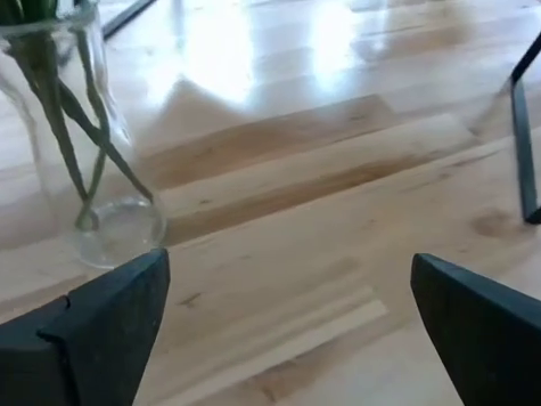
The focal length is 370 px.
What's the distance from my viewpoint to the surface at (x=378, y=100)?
around 33.7 cm
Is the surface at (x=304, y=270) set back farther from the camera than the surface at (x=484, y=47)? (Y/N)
N
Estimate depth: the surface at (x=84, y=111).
around 16.2 cm
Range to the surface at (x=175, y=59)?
around 34.2 cm
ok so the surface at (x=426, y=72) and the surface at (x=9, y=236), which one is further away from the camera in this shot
the surface at (x=426, y=72)
